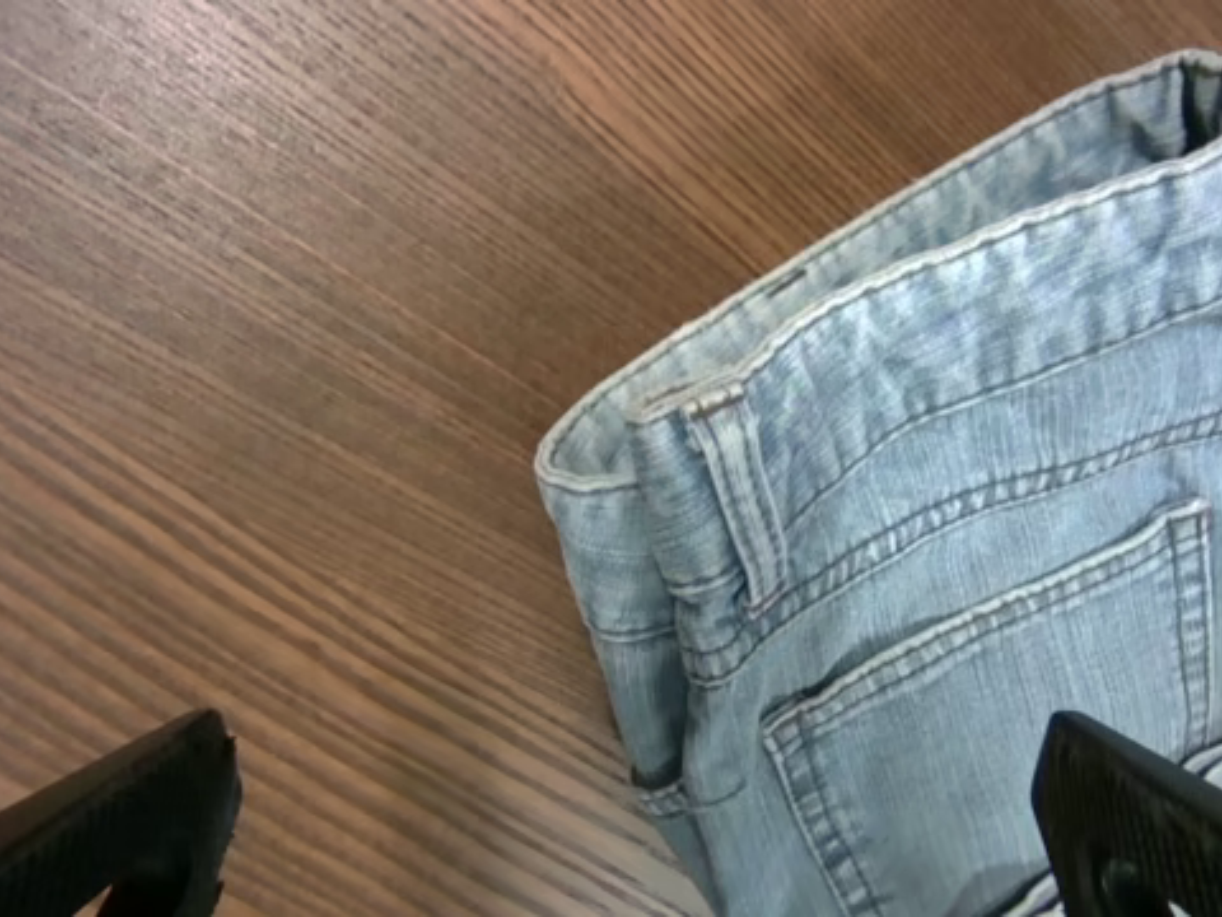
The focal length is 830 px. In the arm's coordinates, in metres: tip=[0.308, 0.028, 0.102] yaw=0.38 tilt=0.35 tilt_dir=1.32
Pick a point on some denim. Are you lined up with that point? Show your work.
Denim: pixel (955, 500)
Spot straight below the gripper: (540, 513)
Gap right in the picture: about 0.103 m
Gap up in the picture: about 0.004 m
Picture right, in the arm's axes = (cos(yaw), sin(yaw)) = (cos(0.38), sin(0.38)) = (0.929, 0.371)
Picture up, in the arm's axes = (-sin(yaw), cos(yaw)) = (-0.371, 0.929)
Move = gap right * picture right + gap up * picture up = 0.103 * (0.929, 0.371) + 0.004 * (-0.371, 0.929) = (0.094, 0.042) m
New position = tip + move = (0.308, 0.028) + (0.094, 0.042) = (0.402, 0.070) m
Length of the move = sqrt(0.094^2 + 0.042^2) = 0.103 m
Lined up (within 0.02 m)? 0.103 >= 0.02, so no
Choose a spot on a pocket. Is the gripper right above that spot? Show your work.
Pocket: pixel (905, 750)
Spot straight below the gripper: (540, 513)
Gap right in the picture: about 0.095 m
Gap up in the picture: about -0.066 m
Picture right, in the arm's axes = (cos(yaw), sin(yaw)) = (cos(0.38), sin(0.38)) = (0.929, 0.371)
Picture up, in the arm's axes = (-sin(yaw), cos(yaw)) = (-0.371, 0.929)
Move = gap right * picture right + gap up * picture up = 0.095 * (0.929, 0.371) + (-0.066) * (-0.371, 0.929) = (0.113, -0.026) m
New position = tip + move = (0.308, 0.028) + (0.113, -0.026) = (0.421, 0.002) m
Length of the move = sqrt(0.113^2 + (-0.026)^2) = 0.116 m
Lined up (within 0.02 m)? 0.116 >= 0.02, so no
